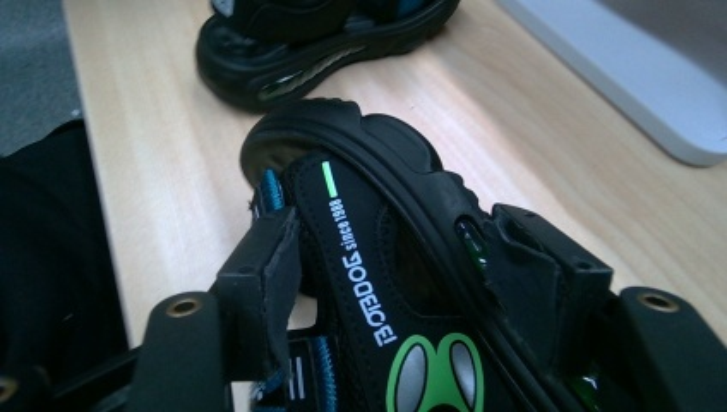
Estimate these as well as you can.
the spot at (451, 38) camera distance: 27.3 cm
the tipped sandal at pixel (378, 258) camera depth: 10.0 cm
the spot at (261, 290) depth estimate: 7.0 cm
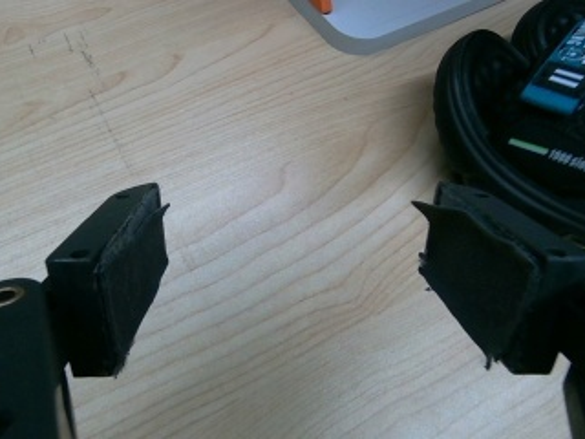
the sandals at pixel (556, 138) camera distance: 16.6 cm
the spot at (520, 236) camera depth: 8.0 cm
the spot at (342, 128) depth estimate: 21.7 cm
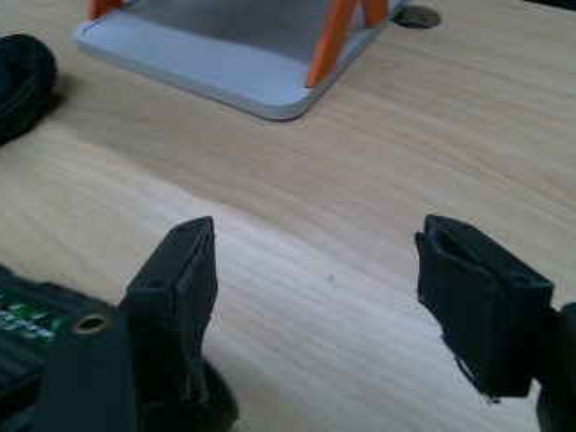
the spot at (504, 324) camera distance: 7.0 cm
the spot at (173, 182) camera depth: 24.8 cm
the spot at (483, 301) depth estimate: 7.4 cm
